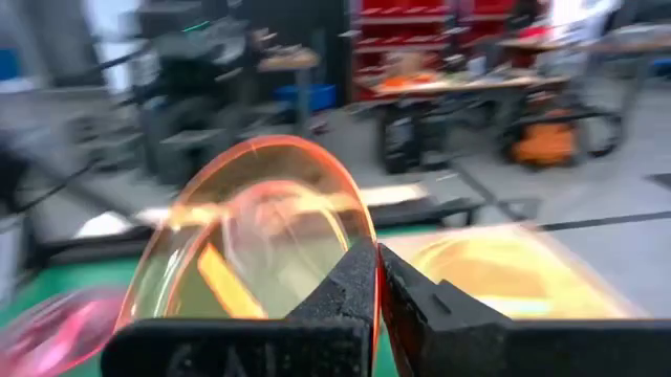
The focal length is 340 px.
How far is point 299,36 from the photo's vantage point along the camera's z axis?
165.04 inches

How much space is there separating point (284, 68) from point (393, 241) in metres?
2.414

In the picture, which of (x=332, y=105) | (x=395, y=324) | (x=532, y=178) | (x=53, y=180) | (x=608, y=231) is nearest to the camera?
(x=395, y=324)

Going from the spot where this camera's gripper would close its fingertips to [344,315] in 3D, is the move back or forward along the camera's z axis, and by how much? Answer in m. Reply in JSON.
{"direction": "back", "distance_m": 0.049}

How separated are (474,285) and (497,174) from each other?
2.712m

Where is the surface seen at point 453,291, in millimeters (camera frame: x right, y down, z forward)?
(24, 21, 70)

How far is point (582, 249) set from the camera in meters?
1.850

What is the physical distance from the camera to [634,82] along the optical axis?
2.884m

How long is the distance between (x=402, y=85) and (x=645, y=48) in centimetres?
187.5

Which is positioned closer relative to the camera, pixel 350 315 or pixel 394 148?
pixel 350 315

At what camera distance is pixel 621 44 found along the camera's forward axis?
8.575 feet

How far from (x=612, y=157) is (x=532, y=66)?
1121 mm

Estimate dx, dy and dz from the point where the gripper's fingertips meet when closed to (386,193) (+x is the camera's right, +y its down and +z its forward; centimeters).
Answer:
(9.8, -1.3, 65.4)

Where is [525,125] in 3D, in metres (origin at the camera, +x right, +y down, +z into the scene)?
(1.508, -0.526, 2.709)

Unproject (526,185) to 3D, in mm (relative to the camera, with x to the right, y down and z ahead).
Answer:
(1417, -35, 2533)

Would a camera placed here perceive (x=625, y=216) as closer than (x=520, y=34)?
Yes

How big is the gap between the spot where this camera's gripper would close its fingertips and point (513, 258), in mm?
279

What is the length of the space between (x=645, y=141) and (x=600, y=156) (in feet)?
2.358

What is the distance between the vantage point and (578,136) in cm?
286.7

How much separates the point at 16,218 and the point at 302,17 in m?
4.188

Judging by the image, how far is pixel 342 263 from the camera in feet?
0.276

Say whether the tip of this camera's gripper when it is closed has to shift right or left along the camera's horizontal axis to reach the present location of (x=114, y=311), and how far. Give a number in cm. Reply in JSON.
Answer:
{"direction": "left", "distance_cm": 32.4}

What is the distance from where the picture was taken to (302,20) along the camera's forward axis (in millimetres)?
4135

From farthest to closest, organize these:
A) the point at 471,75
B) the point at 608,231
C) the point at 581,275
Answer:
the point at 471,75 > the point at 608,231 > the point at 581,275

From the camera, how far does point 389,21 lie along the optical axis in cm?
379.7

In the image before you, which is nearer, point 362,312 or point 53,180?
point 362,312

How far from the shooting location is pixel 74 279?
0.546m
